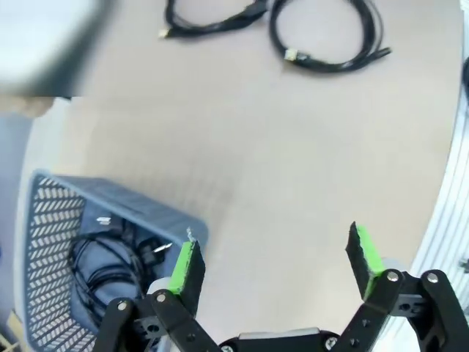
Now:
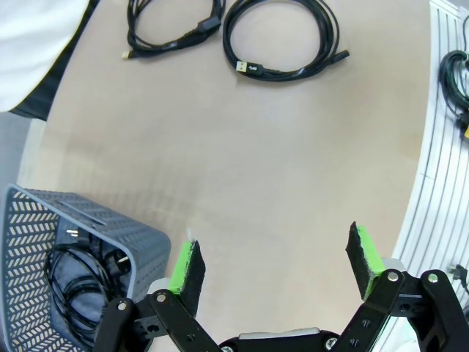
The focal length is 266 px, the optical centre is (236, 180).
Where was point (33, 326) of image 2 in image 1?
[53, 318]
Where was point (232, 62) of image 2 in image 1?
[279, 50]
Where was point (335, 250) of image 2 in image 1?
hidden
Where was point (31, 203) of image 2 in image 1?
[58, 189]
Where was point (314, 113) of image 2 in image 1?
[357, 107]
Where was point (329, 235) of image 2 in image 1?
[366, 227]
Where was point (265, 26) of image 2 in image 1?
[310, 15]
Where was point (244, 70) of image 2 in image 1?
[292, 59]
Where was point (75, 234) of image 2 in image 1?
[106, 222]
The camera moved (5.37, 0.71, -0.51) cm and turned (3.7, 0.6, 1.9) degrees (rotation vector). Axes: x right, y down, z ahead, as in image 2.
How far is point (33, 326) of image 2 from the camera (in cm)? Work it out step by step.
In image 1: (53, 318)
Lens distortion: too large to triangulate
Estimated depth ≈ 32.0 cm
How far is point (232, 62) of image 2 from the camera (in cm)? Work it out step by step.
In image 1: (279, 50)
Lens distortion: too large to triangulate
Estimated depth ≈ 33.7 cm
